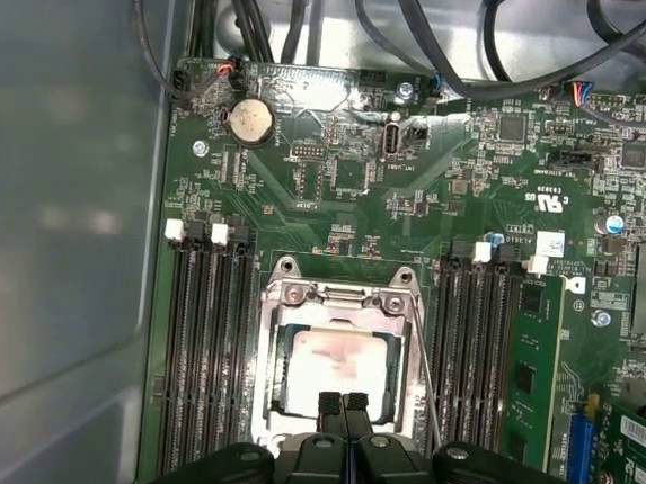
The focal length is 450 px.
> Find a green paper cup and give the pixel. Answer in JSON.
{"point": null}
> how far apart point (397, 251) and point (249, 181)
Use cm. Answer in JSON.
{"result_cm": 7.7}
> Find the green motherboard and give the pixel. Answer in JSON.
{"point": [344, 189]}
